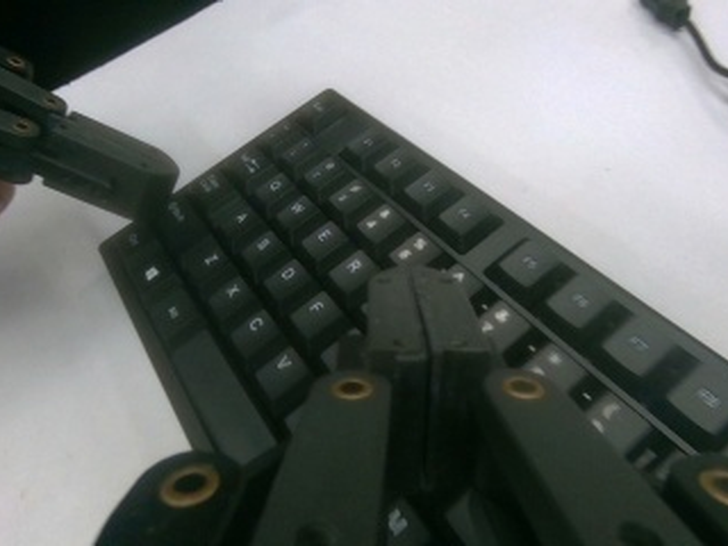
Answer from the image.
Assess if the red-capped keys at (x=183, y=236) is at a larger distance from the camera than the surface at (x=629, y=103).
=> Not in this picture
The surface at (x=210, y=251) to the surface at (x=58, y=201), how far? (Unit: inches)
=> 5
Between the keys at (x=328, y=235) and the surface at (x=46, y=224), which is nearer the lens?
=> keys at (x=328, y=235)
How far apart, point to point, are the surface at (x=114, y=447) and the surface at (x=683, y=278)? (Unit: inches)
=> 8
